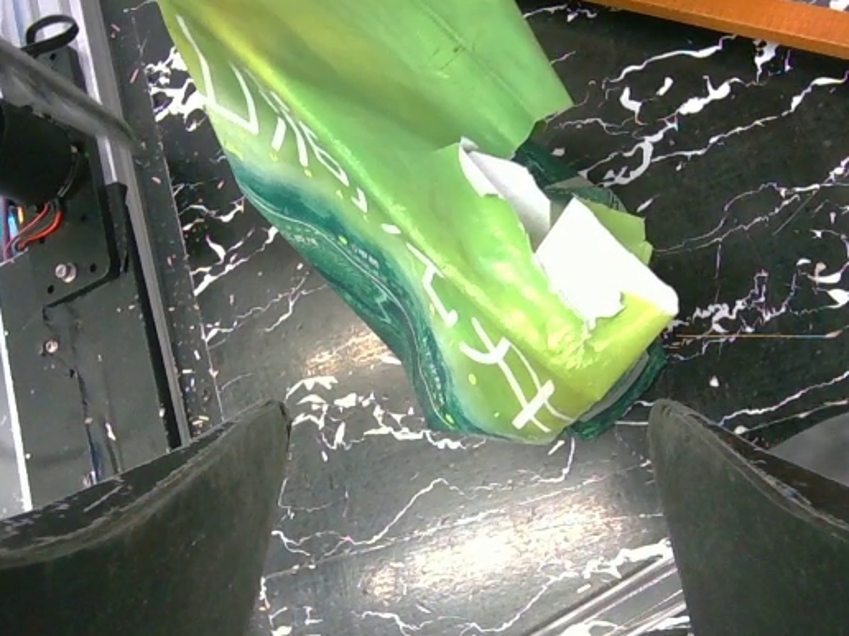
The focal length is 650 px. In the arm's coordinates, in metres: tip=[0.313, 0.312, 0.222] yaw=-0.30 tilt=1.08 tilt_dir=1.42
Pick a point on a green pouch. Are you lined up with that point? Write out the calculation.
Green pouch: at (371, 73)
Spot straight below the gripper: (517, 428)
Error right in the picture ≈ -0.033 m
Error up in the picture ≈ 0.103 m
Picture right, in the arm's axes = (cos(yaw), sin(yaw)) = (cos(-0.30), sin(-0.30)) = (0.955, -0.296)
Picture up, in the arm's axes = (-sin(yaw), cos(yaw)) = (0.296, 0.955)
Move = error right × picture right + error up × picture up = -0.033 × (0.955, -0.296) + 0.103 × (0.296, 0.955) = (-0.001, 0.108) m
New position = tip + move = (0.313, 0.312) + (-0.001, 0.108) = (0.312, 0.420) m
Length of the move = √((-0.001)² + 0.108²) = 0.108 m
Lined up (within 0.02 m)? 0.108 ≥ 0.02, so no
